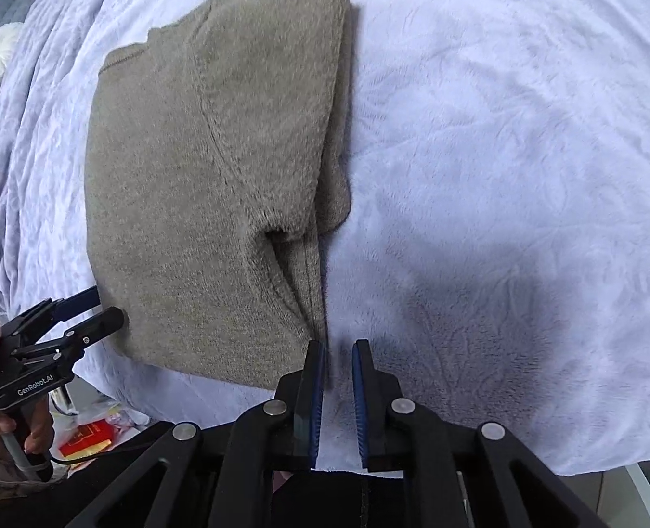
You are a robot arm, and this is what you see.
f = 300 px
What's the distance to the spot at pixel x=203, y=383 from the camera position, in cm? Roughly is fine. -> 17 centimeters
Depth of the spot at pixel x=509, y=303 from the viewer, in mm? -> 106 millimeters
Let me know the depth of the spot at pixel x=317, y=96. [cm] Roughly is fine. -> 13 centimeters
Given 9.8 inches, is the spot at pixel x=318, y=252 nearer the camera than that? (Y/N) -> Y
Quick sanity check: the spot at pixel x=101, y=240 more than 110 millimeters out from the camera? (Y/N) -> Y
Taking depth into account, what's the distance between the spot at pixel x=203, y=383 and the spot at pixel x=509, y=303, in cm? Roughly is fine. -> 18 centimeters
